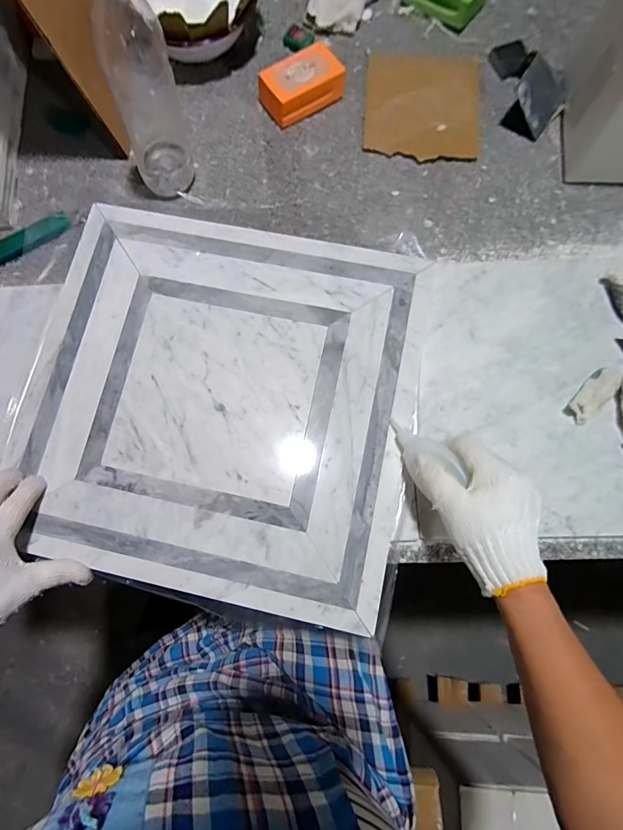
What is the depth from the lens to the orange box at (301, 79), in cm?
50.7
